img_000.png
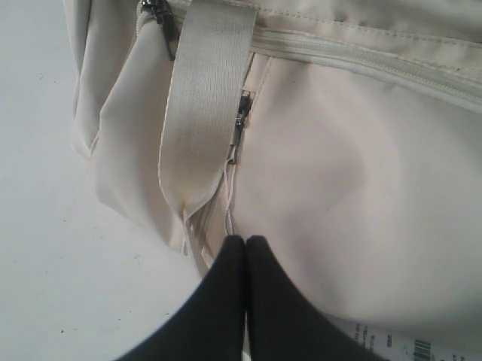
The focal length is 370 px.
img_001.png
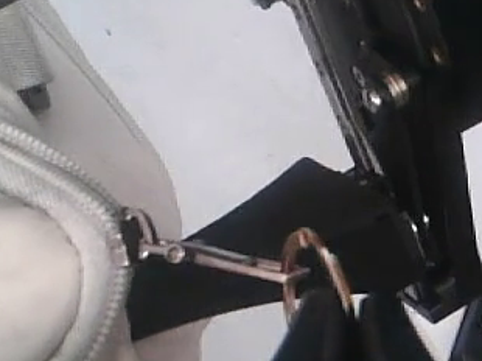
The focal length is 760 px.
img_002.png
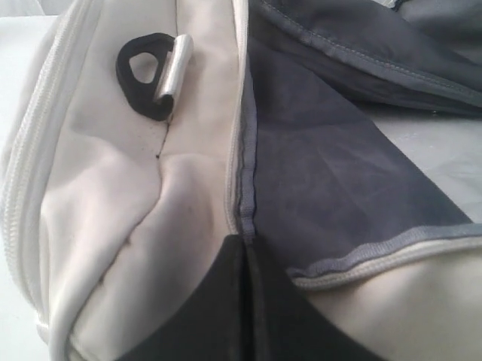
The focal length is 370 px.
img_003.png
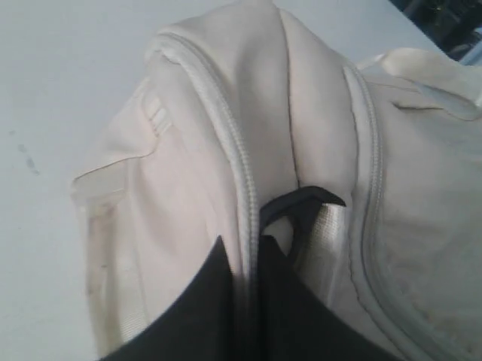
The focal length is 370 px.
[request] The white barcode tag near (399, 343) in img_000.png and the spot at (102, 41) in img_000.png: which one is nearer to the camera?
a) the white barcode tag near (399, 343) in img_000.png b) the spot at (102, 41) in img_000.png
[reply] a
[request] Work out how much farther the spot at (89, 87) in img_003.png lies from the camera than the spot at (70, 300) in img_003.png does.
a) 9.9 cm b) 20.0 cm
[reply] a
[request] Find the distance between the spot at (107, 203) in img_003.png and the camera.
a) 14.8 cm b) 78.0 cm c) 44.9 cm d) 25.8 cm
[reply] d
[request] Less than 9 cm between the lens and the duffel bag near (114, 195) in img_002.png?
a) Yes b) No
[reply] b
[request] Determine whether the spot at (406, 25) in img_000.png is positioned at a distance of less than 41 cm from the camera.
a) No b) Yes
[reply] b
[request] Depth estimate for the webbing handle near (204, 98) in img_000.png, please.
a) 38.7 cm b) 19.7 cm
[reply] b
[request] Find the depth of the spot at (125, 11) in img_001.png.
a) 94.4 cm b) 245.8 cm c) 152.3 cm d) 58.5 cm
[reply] d
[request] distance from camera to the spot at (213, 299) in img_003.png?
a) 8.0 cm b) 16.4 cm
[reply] a
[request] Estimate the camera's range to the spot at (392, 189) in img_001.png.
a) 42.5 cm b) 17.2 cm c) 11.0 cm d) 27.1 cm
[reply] b
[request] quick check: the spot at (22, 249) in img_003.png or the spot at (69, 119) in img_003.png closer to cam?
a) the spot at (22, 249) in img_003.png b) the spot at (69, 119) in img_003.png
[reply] a
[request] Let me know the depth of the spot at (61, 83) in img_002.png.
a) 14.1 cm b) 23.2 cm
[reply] a
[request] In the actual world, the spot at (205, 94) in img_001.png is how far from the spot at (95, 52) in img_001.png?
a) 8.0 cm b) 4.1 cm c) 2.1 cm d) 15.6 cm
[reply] a
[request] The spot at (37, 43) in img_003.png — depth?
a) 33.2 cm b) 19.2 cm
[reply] a
